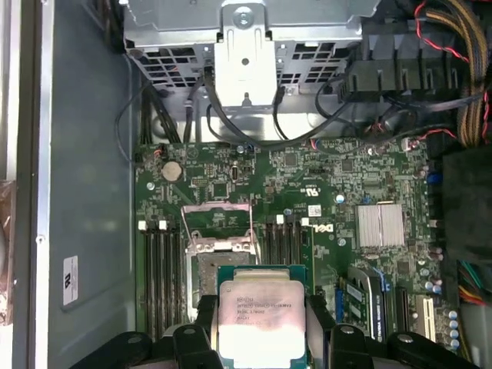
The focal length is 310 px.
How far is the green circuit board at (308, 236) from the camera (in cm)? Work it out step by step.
Actual size ≈ 30.2 cm
Edges: (136, 238), (432, 236)
Size in the image = √((432 − 136)² + (238 − 236)²) = 296 px
Distance = focal length × actual size / size in the image = 310 × 30.2 / 296 = 31.6 cm
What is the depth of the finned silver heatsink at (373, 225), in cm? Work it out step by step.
Actual size ≈ 4.6 cm
Edges: (357, 227), (403, 224)
Size in the image = √((403 − 357)² + (227 − 224)²) = 46 px
Distance = focal length × actual size / size in the image = 310 × 4.6 / 46 = 31.0 cm
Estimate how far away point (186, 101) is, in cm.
33.3
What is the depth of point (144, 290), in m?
0.30
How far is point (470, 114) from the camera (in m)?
0.25
